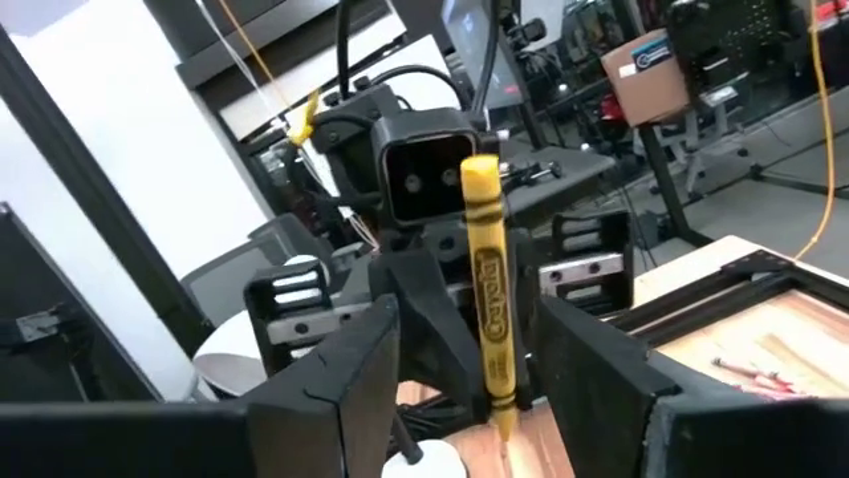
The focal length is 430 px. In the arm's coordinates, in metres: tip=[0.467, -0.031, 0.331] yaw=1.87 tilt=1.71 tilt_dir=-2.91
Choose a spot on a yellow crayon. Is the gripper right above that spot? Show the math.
Yellow crayon: at (479, 170)
Where the gripper would land: (474, 311)
Gap right in the image ≈ 0.016 m
Gap up in the image ≈ -0.002 m
Image right, in the arm's axes = (cos(yaw), sin(yaw)) = (cos(1.87), sin(1.87)) = (-0.295, 0.956)
Image up, in the arm's axes = (-sin(yaw), cos(yaw)) = (-0.956, -0.295)
Move = gap right × image right + gap up × image up = 0.016 × (-0.295, 0.956) + (-0.002) × (-0.956, -0.295) = (-0.003, 0.016) m
Goal = tip + move = (0.467, -0.031) + (-0.003, 0.016) = (0.464, -0.015) m
Distance to move = √((-0.003)² + 0.016²) = 0.016 m
Lined up (within 0.02 m)? 0.016 < 0.02, so yes
